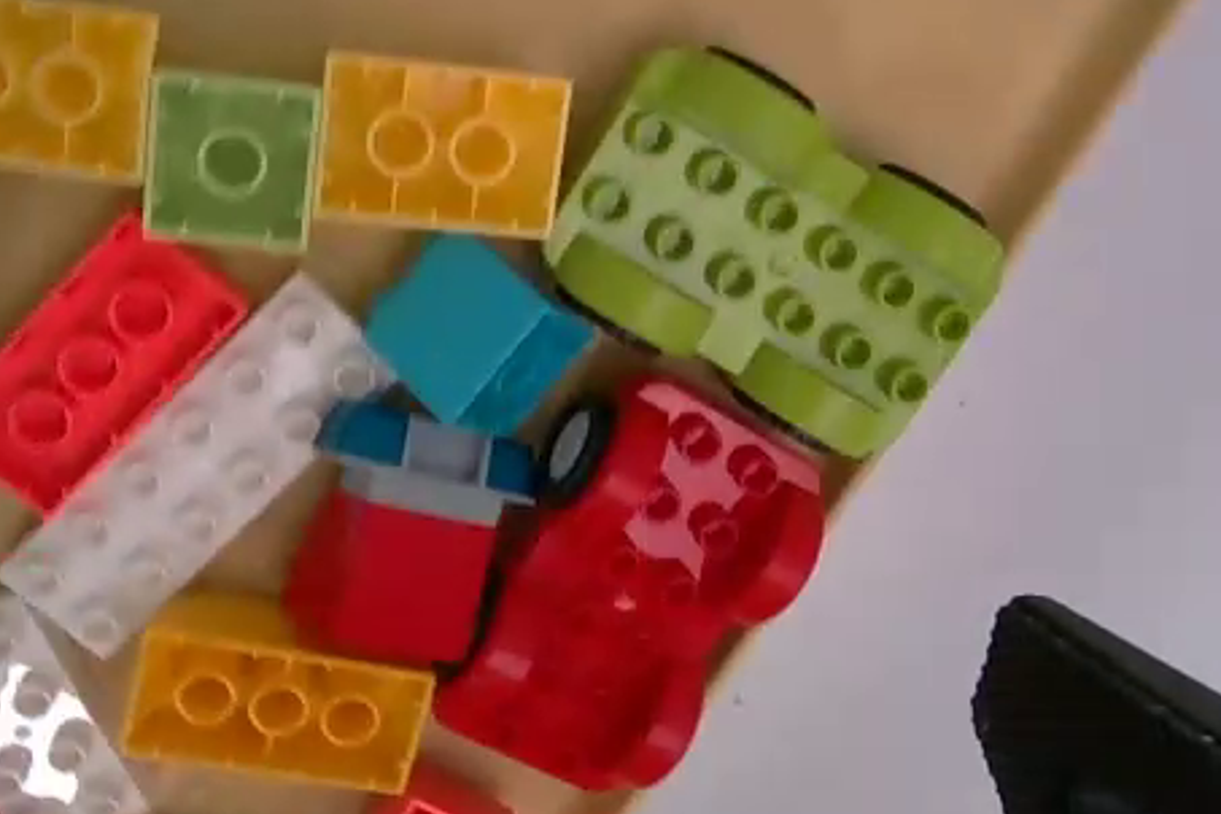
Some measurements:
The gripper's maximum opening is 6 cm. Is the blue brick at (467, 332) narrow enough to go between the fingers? yes
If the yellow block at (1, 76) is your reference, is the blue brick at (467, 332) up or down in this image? down
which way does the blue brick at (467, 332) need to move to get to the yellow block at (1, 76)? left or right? left
